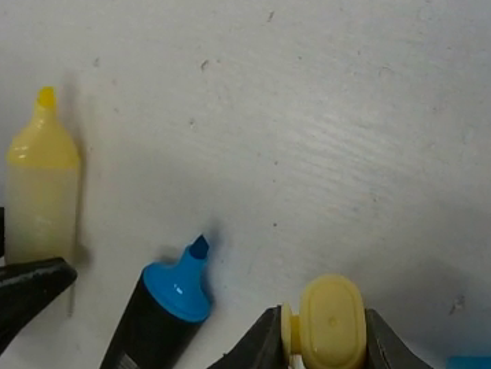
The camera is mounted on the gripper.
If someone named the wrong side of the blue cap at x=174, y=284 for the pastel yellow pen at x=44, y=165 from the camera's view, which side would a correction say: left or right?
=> left
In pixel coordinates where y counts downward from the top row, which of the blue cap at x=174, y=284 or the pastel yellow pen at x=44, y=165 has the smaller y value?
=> the pastel yellow pen
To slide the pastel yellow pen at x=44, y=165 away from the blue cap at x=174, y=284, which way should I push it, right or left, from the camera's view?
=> left
